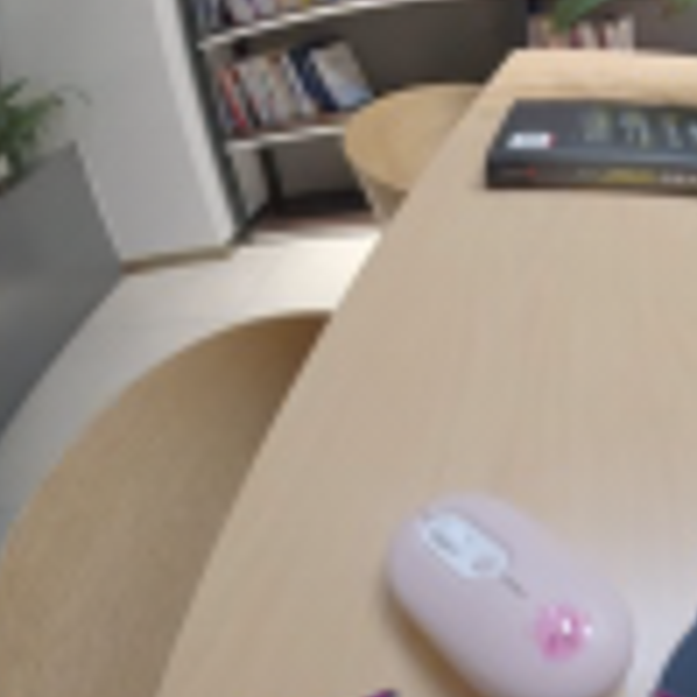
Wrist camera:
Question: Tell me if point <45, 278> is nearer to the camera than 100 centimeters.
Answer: No

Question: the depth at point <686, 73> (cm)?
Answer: Approx. 76.0 centimeters

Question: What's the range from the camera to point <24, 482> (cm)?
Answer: Approx. 170.2 centimeters

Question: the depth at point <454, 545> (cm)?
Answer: Approx. 20.9 centimeters

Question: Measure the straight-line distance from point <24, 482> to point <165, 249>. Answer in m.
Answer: Approx. 1.132 meters

